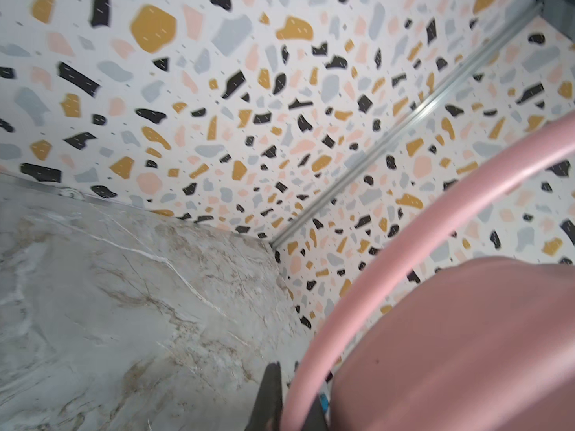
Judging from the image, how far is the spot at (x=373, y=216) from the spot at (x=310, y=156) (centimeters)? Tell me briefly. I get 26.8 cm.
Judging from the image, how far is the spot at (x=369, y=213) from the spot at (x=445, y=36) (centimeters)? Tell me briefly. I get 45.0 cm.
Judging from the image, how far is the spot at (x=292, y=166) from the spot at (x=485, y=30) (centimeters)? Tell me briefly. I get 57.5 cm.
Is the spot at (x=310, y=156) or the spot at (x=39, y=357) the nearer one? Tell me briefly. the spot at (x=39, y=357)
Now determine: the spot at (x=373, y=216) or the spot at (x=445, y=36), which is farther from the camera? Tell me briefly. It's the spot at (x=373, y=216).
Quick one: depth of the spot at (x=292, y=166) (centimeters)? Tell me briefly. Maybe 76.1 cm.
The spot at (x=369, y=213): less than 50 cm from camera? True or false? false
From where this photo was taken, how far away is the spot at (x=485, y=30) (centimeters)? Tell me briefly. It's roughly 67.7 cm from the lens.
